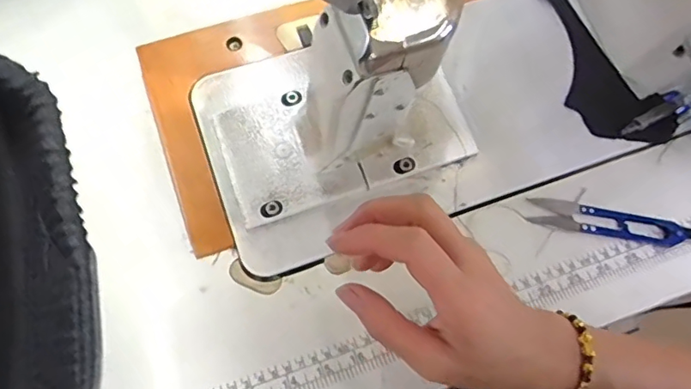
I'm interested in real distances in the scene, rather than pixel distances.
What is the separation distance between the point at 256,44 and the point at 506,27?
8.92 inches

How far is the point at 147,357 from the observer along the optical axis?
1.293 feet

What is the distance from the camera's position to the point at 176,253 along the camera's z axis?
0.423 m

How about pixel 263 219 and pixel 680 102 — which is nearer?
pixel 263 219

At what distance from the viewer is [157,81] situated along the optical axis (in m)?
0.462

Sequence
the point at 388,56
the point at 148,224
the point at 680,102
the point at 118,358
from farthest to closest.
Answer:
the point at 680,102, the point at 148,224, the point at 118,358, the point at 388,56

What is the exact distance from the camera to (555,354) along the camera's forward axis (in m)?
0.295

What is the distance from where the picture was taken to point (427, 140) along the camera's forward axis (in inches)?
17.74

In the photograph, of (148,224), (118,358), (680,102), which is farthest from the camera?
(680,102)

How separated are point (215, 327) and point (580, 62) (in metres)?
0.391

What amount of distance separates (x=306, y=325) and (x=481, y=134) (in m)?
0.216

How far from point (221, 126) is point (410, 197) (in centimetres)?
23.2

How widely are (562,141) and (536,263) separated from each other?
0.376 feet

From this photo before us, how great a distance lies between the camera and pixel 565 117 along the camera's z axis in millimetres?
474

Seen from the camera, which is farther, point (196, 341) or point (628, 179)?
point (628, 179)

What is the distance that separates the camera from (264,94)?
0.447 meters

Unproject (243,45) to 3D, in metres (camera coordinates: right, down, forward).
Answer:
(-0.091, -0.133, 0.475)

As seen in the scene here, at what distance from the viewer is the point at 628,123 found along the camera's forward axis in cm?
46.9

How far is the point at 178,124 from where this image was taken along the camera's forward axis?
452mm

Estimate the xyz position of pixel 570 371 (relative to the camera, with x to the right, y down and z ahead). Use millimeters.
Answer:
(122, 96, 298)

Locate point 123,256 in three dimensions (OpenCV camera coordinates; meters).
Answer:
(-0.174, 0.048, 0.419)

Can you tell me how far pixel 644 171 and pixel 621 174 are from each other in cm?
2.1

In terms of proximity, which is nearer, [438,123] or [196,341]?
[196,341]
